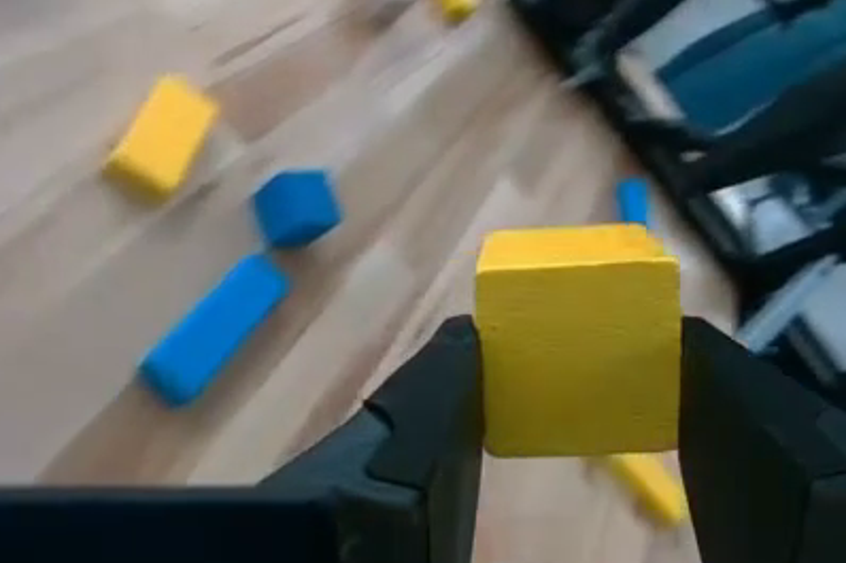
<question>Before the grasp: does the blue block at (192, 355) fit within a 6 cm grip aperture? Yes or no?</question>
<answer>Yes</answer>
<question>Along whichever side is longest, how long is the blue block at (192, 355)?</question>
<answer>Roughly 7.6 cm</answer>
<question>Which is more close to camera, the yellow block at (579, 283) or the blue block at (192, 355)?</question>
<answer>The yellow block</answer>
